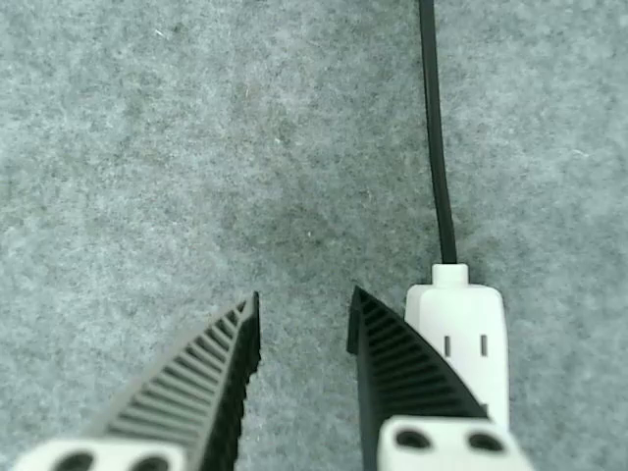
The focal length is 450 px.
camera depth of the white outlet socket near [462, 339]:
14.4 centimeters
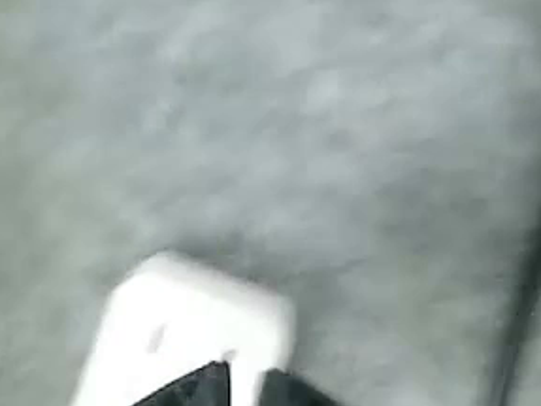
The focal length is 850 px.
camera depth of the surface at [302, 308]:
16.9 centimeters
